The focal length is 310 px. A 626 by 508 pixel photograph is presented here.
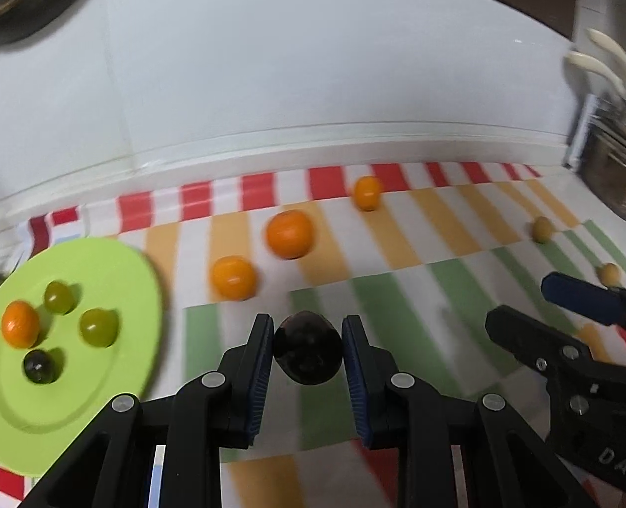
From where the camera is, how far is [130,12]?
171mm

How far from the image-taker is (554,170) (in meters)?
0.415

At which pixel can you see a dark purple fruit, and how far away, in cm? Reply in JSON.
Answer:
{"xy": [307, 349], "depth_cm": 10.9}

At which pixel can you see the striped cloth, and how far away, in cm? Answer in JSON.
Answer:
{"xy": [410, 306], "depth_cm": 21.5}

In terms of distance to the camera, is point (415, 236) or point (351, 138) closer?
point (415, 236)

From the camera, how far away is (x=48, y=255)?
0.217 meters

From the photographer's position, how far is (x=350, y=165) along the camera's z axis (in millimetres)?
334

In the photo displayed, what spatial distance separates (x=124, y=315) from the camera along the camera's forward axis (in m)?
0.189

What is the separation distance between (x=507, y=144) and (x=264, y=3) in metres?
0.381

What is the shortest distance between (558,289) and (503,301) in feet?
0.301

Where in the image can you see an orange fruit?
[19, 324]

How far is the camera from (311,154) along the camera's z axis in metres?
0.315

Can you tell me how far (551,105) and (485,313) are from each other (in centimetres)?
43.5

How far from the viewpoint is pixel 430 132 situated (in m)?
0.347

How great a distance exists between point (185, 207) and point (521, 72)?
0.484m

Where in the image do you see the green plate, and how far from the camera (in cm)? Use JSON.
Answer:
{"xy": [78, 267], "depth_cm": 21.9}

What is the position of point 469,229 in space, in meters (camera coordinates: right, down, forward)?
(0.160, -0.024, 0.282)

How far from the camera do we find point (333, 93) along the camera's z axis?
0.288m

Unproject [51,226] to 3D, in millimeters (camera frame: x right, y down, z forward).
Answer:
(-303, -30, 257)

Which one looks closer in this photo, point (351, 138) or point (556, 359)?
point (556, 359)

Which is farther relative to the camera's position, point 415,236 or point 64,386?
point 415,236
